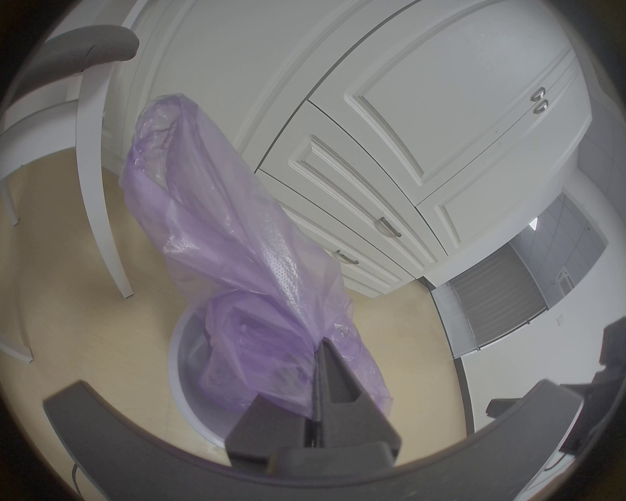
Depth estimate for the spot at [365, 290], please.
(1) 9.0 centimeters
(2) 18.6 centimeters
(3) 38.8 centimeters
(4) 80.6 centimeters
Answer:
(4) 80.6 centimeters
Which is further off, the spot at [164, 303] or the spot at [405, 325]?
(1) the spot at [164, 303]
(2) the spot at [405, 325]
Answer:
(2) the spot at [405, 325]
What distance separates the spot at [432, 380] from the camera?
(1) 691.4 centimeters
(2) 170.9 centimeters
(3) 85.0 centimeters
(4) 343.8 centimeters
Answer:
(3) 85.0 centimeters
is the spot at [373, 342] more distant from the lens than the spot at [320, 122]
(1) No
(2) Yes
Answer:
(2) Yes
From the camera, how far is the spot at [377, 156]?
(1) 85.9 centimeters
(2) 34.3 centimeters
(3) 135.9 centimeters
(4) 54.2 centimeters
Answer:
(2) 34.3 centimeters
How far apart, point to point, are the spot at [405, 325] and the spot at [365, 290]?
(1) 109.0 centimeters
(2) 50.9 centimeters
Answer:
(2) 50.9 centimeters
